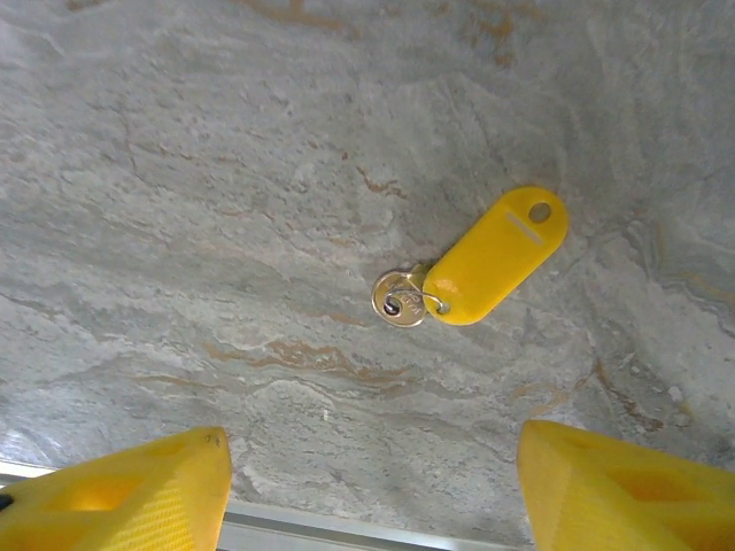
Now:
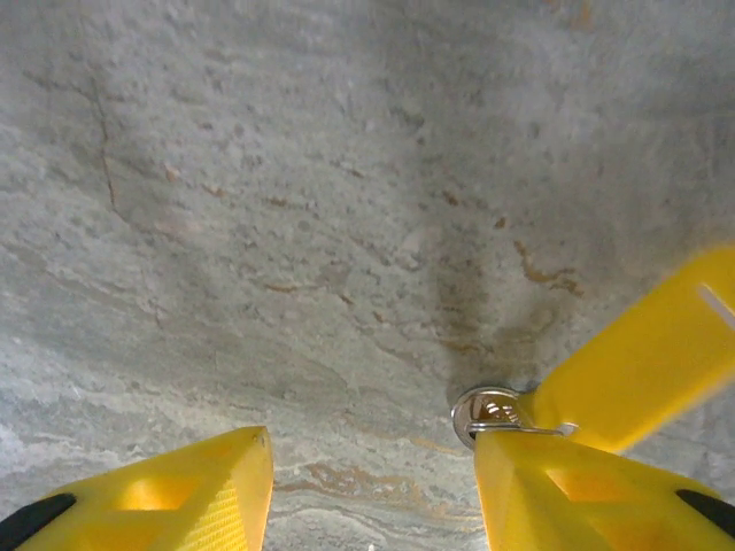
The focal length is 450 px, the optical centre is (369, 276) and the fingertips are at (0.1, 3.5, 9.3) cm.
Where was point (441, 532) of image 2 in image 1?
[369, 394]
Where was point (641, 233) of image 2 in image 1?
[428, 152]
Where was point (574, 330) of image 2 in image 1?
[409, 222]
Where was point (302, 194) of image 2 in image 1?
[233, 153]
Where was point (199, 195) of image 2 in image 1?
[179, 160]
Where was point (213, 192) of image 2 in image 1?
[186, 157]
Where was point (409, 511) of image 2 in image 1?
[343, 376]
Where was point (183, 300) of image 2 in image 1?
[178, 227]
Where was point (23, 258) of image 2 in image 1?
[91, 211]
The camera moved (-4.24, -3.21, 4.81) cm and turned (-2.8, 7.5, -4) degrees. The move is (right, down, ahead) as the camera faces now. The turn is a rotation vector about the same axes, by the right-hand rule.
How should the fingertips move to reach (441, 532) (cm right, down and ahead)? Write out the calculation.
Match in image 1: (369, 394)
Lens distortion: small
With the camera's turn undone = (369, 394) rotated by (2.8, -7.5, 4) degrees = (303, 369)
Shift in y = 369 − 532 = -163 px
Pixels from centre = 369 − 276 = 93 px
Depth = (focal length × move down − pixels from centre × move ahead) ÷ shift = (450 × (-3.21) − 93 × 4.81) ÷ (-163) = (-1444.5 − 447.33) ÷ (-163) = -1891.83 ÷ (-163) = 11.6 cm
Right of the camera = (x − centre x) × depth ÷ focal length = (441 − 369) × 11.6 ÷ 450 = 1.9 cm
Down from the camera = (y − centre y) × depth ÷ focal length = (532 − 276) × 11.6 ÷ 450 = 6.6 cm
From the fingertips = (right, down, depth) − fingertips = (1.9, 6.6, 11.6) − (0.1, 3.5, 9.3) = (1.8, 3.1, 2.3) cm
Between the fingers? no
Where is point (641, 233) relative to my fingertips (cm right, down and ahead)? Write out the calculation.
Match in image 1: (428, 152)
Lens distortion: small
With the camera's turn undone = (428, 152) rotated by (2.8, -7.5, 4) degrees = (379, 132)
Shift in x = 379 − 641 = -262 px
Pixels from centre = 379 − 369 = 10 px
Depth = (focal length × move right − pixels from centre × move ahead) ÷ shift = (450 × (-4.24) − 10 × 4.81) ÷ (-262) = (-1908 − 48.1) ÷ (-262) = -1956.1 ÷ (-262) = 7.5 cm
Right of the camera = (x − centre x) × depth ÷ focal length = (641 − 369) × 7.5 ÷ 450 = 4.5 cm
Down from the camera = (y − centre y) × depth ÷ focal length = (233 − 276) × 7.5 ÷ 450 = -0.7 cm
From the fingertips = (right, down, depth) − fingertips = (4.5, -0.7, 7.5) − (0.1, 3.5, 9.3) = (4.4, -4.2, -1.8) cm
Between the fingers? no
